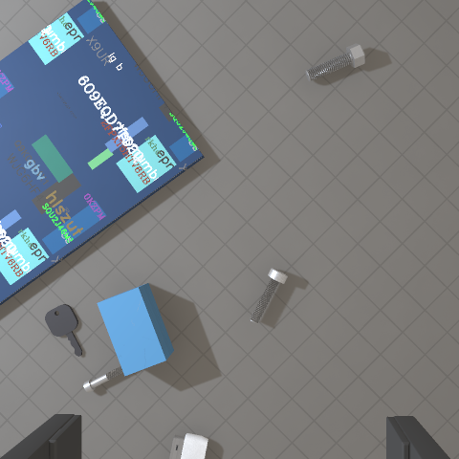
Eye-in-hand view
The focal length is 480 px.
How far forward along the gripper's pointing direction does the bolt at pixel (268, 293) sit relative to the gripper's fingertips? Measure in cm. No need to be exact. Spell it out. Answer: Twenty-five centimetres.
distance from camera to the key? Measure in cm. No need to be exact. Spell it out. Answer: Thirty-nine centimetres.
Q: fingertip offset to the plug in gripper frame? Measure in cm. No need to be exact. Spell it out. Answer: Six centimetres to the left / twelve centimetres down / twenty-five centimetres forward.
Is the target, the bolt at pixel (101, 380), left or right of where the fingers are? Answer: Left.
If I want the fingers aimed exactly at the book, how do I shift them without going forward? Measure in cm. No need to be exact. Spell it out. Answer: Sixteen centimetres to the left / twelve centimetres up.
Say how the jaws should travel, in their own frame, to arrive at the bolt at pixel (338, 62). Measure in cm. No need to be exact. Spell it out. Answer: Seven centimetres to the right / nineteen centimetres up / twenty-five centimetres forward.
